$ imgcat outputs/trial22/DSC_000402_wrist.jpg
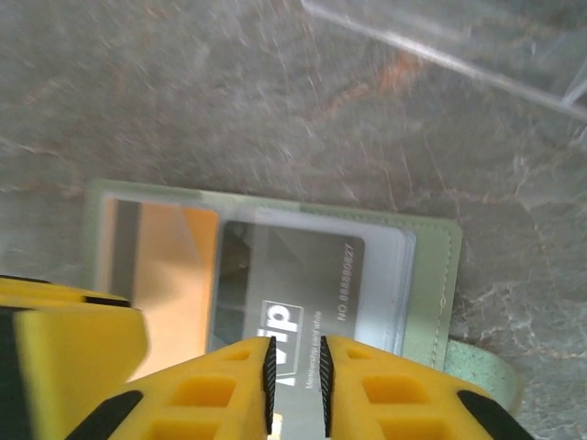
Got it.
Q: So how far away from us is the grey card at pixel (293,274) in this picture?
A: Around 135 millimetres.
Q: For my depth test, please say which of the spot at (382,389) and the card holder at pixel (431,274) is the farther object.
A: Looks like the card holder at pixel (431,274).
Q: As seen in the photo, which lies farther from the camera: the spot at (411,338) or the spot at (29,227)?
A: The spot at (29,227) sits farther back.
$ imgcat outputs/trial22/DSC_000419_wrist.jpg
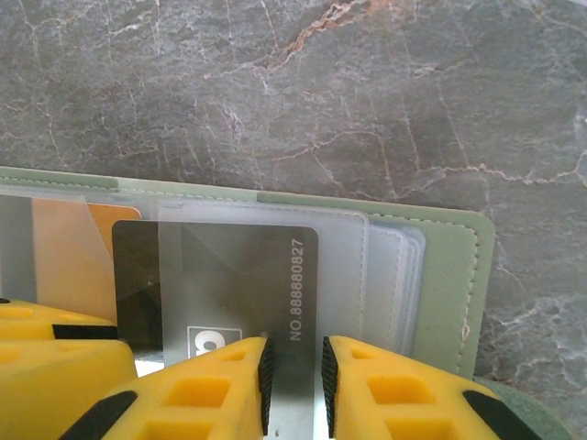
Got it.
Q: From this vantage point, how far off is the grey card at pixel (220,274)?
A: It's 92 millimetres away.
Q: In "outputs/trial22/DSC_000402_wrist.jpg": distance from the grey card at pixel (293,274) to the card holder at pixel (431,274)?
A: Around 49 millimetres, point to point.
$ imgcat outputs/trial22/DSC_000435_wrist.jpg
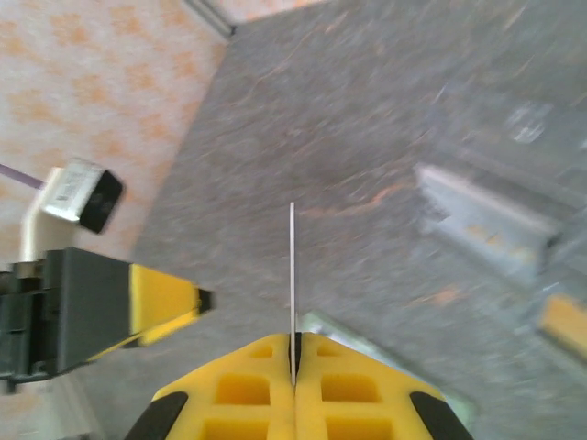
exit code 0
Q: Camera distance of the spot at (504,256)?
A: The camera is 222 millimetres from the spot at (504,256).
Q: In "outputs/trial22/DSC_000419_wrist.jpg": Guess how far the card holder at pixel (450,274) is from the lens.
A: Approximately 86 millimetres.
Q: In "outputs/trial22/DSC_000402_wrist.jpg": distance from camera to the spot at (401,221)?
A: Looks like 130 millimetres.
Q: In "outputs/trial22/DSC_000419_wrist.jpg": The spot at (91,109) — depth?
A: It's 106 millimetres away.
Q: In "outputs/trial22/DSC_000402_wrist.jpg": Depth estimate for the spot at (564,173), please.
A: Close to 116 millimetres.
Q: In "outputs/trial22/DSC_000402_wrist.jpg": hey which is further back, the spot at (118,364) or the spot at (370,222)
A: I think the spot at (370,222).
